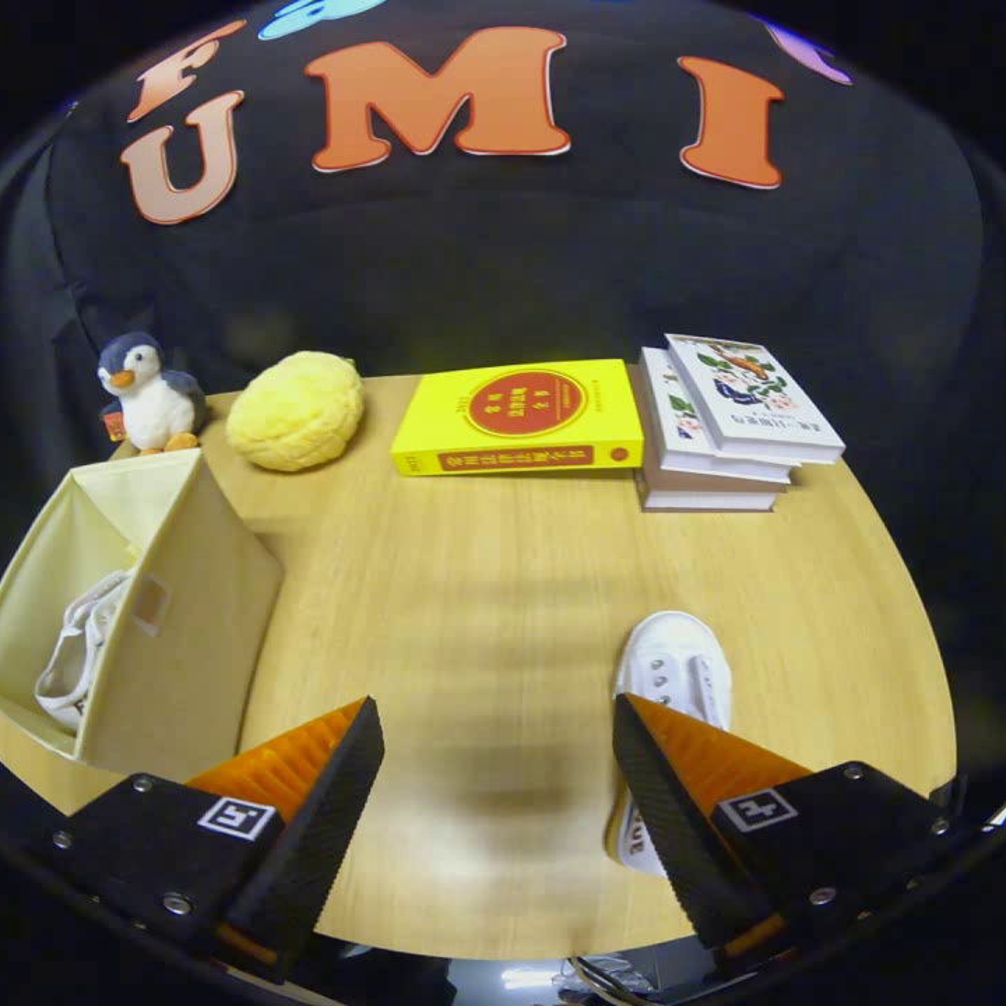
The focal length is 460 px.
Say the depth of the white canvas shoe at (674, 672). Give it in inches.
10.8 inches.
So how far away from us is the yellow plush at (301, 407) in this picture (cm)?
44.5 centimeters.
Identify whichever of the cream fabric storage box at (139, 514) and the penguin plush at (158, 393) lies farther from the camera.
The penguin plush.
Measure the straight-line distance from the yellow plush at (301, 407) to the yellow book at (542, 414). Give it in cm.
25.7 centimeters.
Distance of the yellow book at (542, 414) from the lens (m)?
0.464 meters.
